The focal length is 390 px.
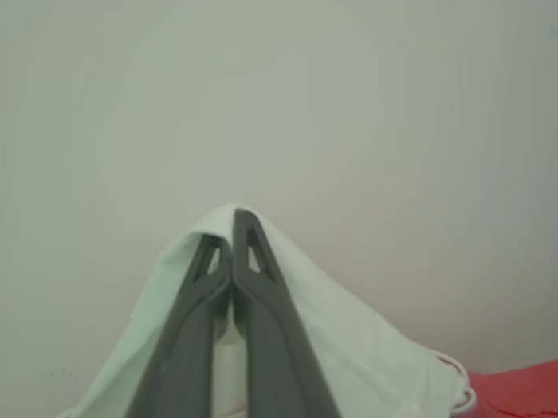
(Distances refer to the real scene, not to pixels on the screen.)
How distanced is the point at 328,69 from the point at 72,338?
29.6cm

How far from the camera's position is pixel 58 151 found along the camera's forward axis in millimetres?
249

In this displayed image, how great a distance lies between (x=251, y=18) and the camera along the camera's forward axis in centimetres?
28.3

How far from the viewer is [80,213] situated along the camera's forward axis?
26.3cm

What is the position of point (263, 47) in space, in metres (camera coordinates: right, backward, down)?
(-0.012, -0.291, -0.121)

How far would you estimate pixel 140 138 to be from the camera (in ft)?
0.881

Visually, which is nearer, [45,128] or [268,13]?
[45,128]

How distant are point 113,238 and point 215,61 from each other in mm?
152

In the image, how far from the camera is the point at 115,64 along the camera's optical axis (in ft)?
0.829

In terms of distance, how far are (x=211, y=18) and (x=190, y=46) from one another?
1.00 inches

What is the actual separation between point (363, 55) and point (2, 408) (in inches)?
15.84

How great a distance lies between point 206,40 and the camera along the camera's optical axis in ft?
0.898

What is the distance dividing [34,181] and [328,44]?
0.800 ft

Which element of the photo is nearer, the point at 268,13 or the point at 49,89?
the point at 49,89

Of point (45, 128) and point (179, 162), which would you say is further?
point (179, 162)

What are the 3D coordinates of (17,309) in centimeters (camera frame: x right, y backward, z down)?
(-19.0, -25.6, 7.4)

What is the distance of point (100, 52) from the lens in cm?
24.8

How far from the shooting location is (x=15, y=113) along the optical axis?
23.5cm

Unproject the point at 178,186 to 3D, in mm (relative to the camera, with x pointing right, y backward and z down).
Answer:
(-76, -288, -17)

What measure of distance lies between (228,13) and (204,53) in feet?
0.110

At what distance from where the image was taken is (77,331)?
0.281 meters
